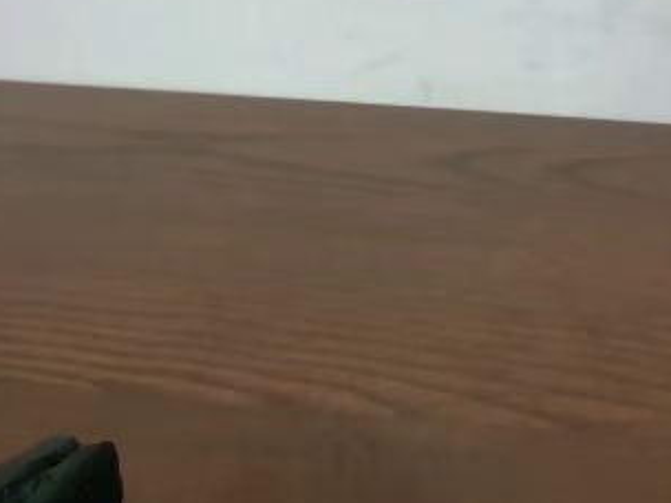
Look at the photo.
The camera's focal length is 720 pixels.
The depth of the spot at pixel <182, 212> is 48.2 cm.
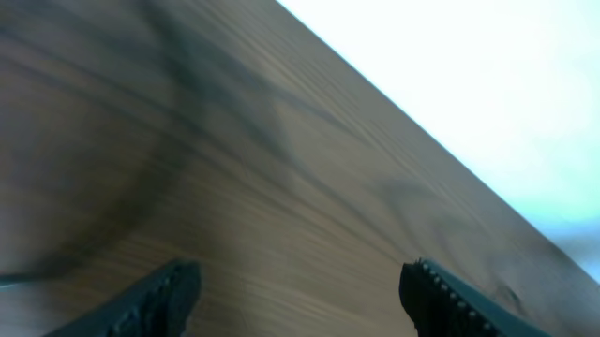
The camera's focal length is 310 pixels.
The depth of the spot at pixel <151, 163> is 18.1 cm.
